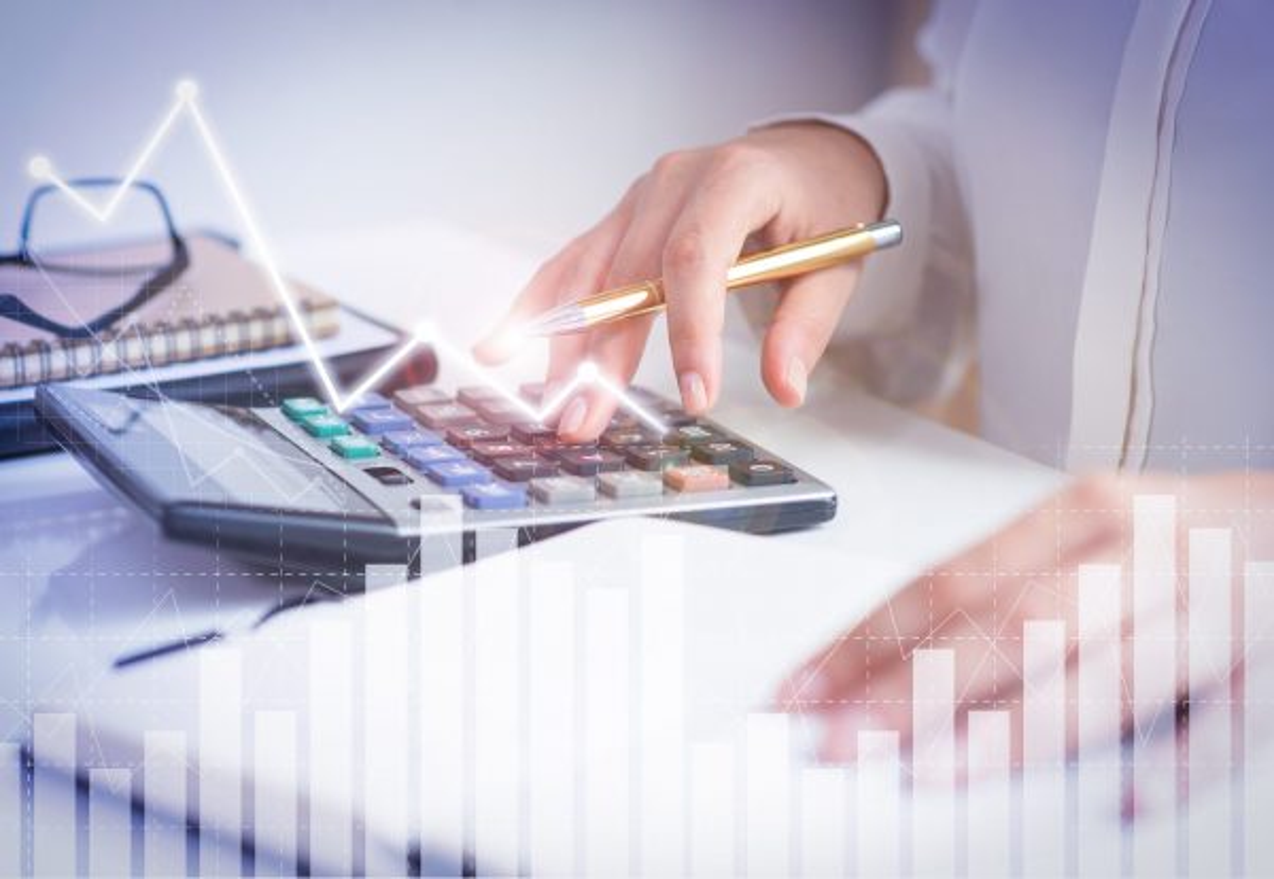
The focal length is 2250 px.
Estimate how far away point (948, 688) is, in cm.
53.9
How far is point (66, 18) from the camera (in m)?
0.887
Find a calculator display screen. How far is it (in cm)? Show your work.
Pixel: (221, 459)
Edges: (92, 415), (383, 516)
Apparent span = √((383 - 92)² + (516 - 415)²) = 308 px
Actual span ≈ 8.0 cm
Distance = focal length × actual span / apparent span = 2250 × 8.0 / 308 = 58.4 cm
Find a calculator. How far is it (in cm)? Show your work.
Pixel: (412, 468)
Edges: (56, 436), (833, 493)
Apparent span = √((833 - 56)² + (493 - 436)²) = 779 px
Actual span ≈ 20.7 cm
Distance = focal length × actual span / apparent span = 2250 × 20.7 / 779 = 59.8 cm
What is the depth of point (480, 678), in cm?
52.8
